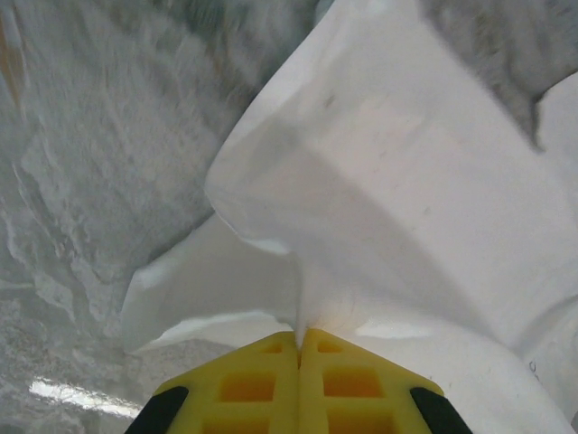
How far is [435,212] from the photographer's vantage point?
358 mm

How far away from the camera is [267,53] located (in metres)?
0.255

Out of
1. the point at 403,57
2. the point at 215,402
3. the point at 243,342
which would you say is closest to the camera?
the point at 215,402

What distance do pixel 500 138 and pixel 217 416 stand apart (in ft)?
1.501

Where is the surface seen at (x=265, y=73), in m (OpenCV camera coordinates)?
(-0.020, -0.104, 0.256)

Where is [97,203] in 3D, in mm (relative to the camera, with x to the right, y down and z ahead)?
(-113, -8, 203)

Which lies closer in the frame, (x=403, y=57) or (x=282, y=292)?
(x=282, y=292)

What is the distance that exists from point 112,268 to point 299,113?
0.168 metres

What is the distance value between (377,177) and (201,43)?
0.176 metres

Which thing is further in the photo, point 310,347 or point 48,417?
point 48,417

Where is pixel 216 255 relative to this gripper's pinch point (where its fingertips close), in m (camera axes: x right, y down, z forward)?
(-0.053, -0.010, 0.144)

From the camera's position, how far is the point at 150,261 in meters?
0.219

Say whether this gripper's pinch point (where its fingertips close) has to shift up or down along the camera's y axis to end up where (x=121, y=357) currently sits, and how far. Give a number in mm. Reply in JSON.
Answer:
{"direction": "down", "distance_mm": 49}

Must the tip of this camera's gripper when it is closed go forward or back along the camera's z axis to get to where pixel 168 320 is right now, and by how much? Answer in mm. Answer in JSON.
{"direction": "forward", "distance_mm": 128}

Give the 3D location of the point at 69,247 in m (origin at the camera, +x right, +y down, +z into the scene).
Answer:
(-0.126, 0.017, 0.197)

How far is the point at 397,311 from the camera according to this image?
0.336 m

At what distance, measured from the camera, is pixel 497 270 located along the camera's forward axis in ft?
1.379

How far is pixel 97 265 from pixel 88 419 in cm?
9.0

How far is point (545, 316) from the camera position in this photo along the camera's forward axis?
1.603 feet

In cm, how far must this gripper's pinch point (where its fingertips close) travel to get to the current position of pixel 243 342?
16.9

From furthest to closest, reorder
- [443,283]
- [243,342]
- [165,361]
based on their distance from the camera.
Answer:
1. [443,283]
2. [243,342]
3. [165,361]

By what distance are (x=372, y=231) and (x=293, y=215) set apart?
8.4 centimetres

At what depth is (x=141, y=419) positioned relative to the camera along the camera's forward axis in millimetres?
53

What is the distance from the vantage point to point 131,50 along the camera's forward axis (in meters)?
0.209

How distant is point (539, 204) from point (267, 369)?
52.2cm

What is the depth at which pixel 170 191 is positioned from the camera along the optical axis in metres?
0.224
